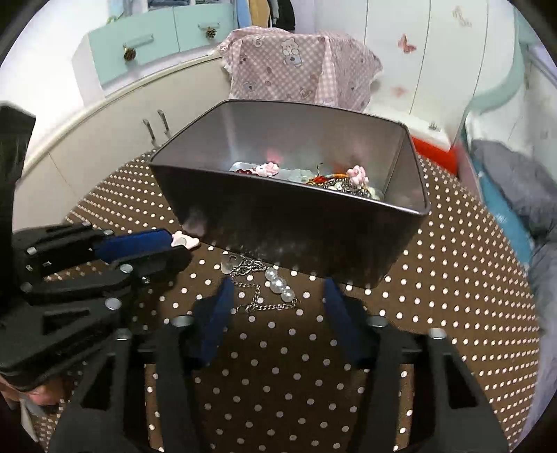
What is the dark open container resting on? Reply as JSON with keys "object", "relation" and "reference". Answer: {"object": "dark open container", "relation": "on", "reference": "polka-dot cloth"}
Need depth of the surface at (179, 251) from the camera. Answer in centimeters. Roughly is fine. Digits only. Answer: 12
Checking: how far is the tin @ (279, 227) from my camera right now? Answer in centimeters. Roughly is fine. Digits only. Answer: 10
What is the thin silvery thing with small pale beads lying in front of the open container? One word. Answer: Chain
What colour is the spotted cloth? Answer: The spotted cloth is dark brown with pale dots.
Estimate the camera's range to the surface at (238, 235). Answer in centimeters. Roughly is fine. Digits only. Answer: 12
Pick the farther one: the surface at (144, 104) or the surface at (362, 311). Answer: surface at (144, 104)
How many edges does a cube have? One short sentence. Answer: A cube has twelve edges.
